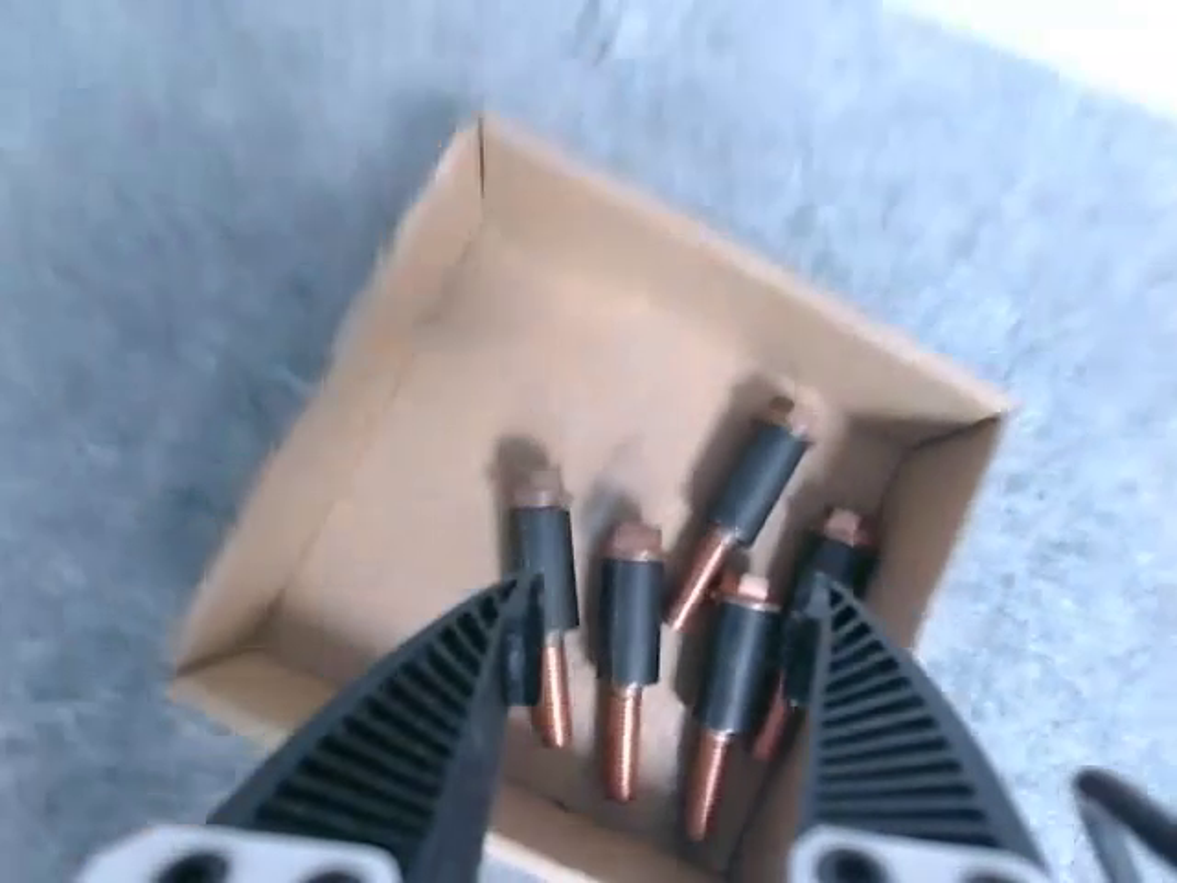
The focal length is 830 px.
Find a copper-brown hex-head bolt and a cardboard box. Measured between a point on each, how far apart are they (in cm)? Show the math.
Copper-brown hex-head bolt: pixel (769, 458), depth ≈ 23.8 cm
Cardboard box: pixel (541, 308), depth ≈ 25.3 cm
Offset in the image plane ≈ 8.1 cm
Depth offset = 25.3 - 23.8 = 1.5 cm
Total distance = √(offset in the image plane² + depth offset²) = √(8.1² + 1.5²) = 8.2 cm
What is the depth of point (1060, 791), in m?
0.252
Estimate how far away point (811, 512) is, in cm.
25.3
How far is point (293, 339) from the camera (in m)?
0.244
